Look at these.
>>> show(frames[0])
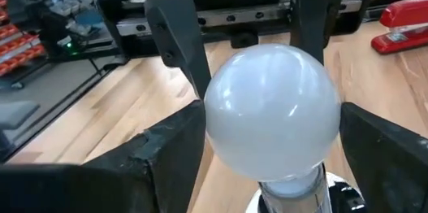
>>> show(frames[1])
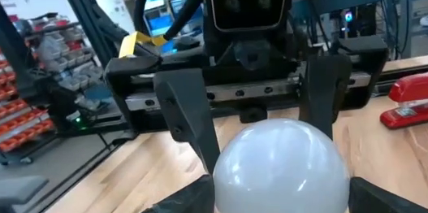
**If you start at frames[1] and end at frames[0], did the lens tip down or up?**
Down

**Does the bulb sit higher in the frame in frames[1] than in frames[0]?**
No

